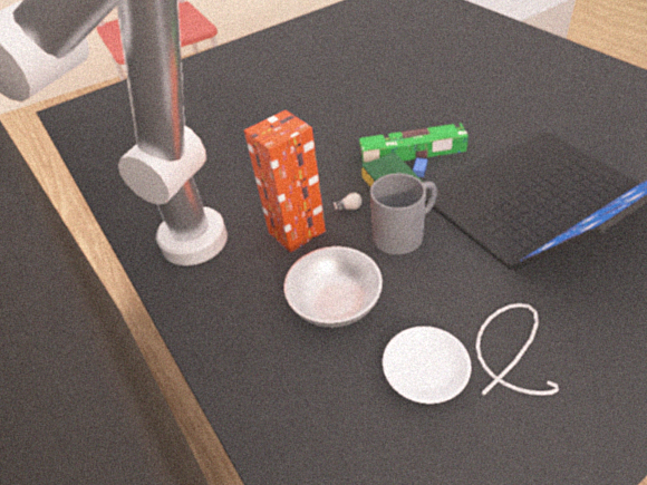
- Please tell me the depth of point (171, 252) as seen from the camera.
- ~850 mm.
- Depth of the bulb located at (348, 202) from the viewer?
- ~909 mm.
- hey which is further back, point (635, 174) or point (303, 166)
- Point (635, 174).
